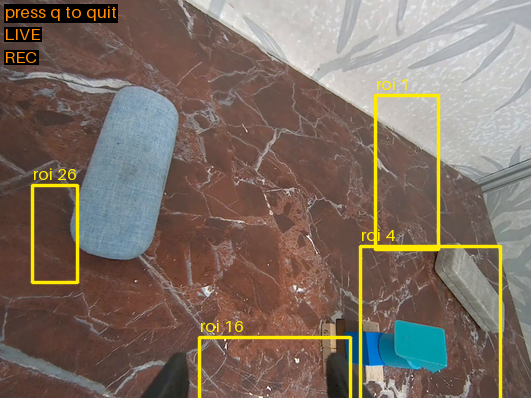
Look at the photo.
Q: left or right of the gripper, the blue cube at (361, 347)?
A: Right
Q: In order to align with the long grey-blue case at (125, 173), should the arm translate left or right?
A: Left
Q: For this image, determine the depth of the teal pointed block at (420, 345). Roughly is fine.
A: 242 mm
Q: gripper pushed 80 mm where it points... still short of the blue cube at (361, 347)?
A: Yes
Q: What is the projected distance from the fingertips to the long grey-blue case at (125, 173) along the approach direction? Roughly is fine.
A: 153 mm
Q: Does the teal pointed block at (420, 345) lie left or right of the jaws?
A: Right
